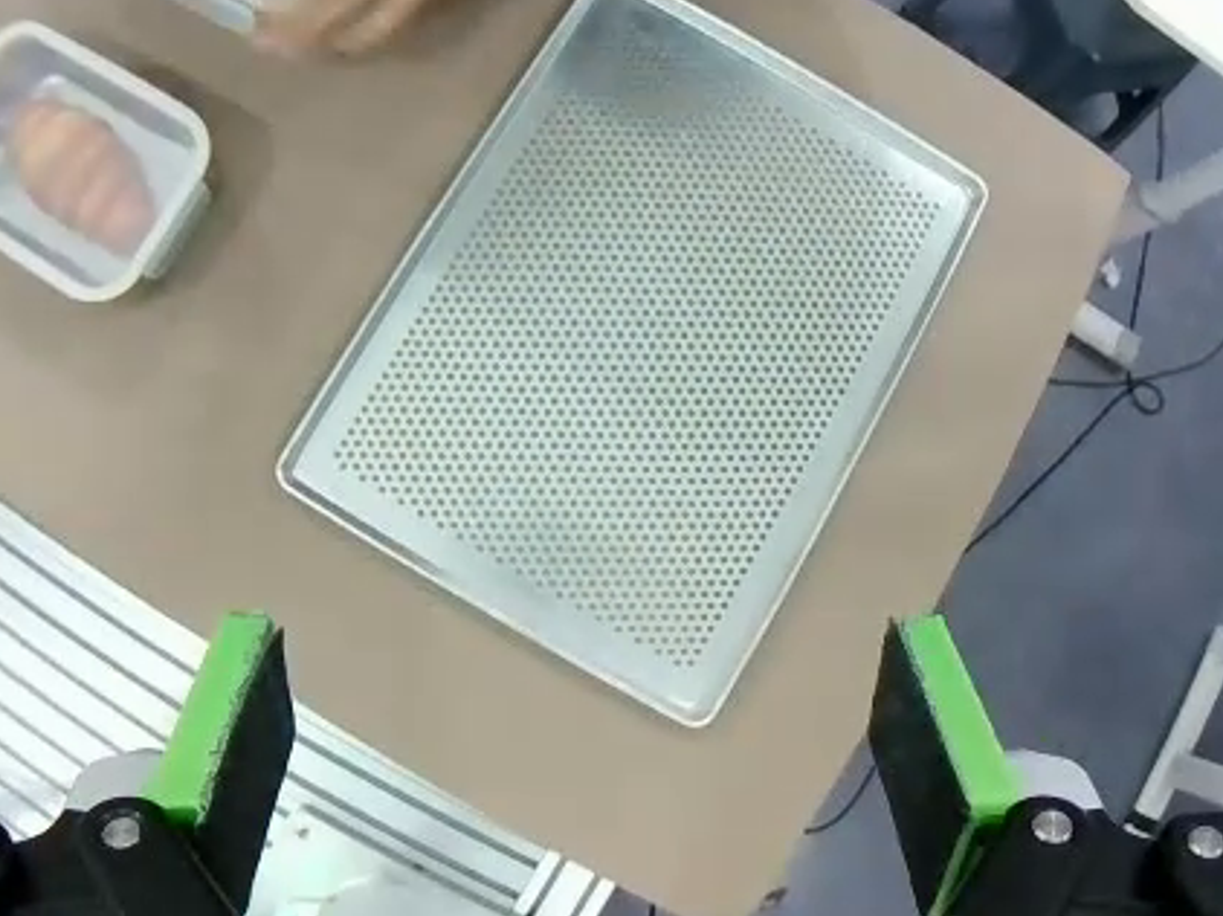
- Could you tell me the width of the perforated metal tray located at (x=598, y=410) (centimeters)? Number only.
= 30.8
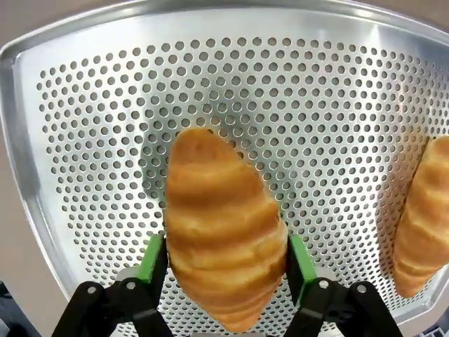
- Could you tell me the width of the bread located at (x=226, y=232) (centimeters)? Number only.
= 6.3
